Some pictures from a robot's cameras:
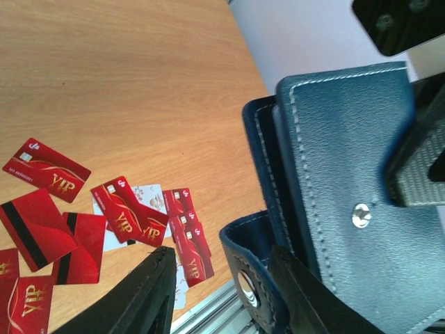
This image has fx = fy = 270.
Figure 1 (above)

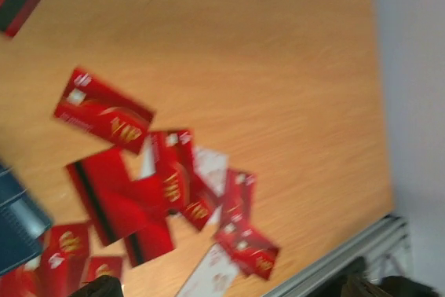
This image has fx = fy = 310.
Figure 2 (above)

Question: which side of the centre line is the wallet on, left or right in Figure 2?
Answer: left

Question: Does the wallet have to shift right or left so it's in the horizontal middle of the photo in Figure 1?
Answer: left

